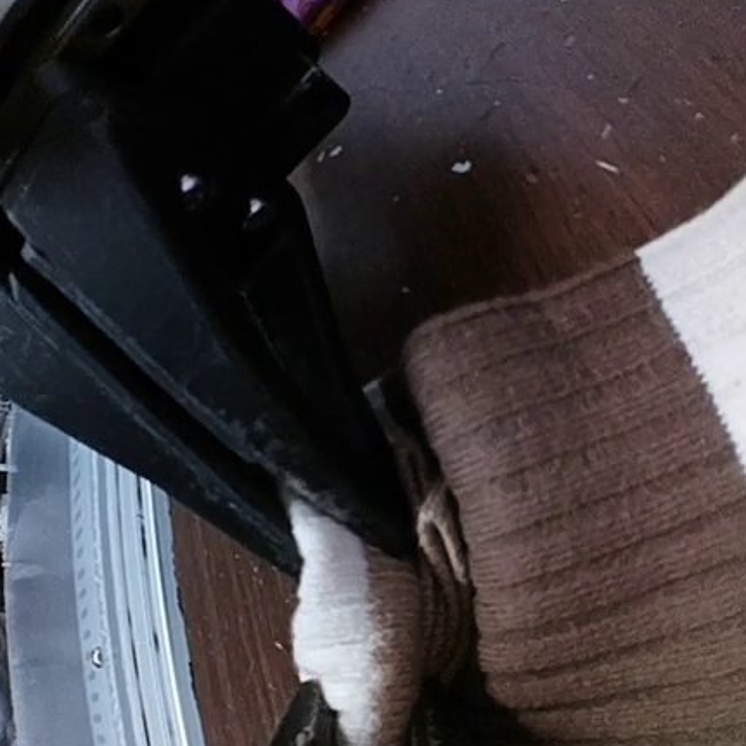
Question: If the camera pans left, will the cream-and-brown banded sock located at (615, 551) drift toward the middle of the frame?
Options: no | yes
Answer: no

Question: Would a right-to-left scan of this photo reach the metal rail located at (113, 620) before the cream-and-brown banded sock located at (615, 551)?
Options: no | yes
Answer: no

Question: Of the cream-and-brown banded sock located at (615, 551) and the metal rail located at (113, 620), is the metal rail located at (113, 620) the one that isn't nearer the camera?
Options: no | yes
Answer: yes

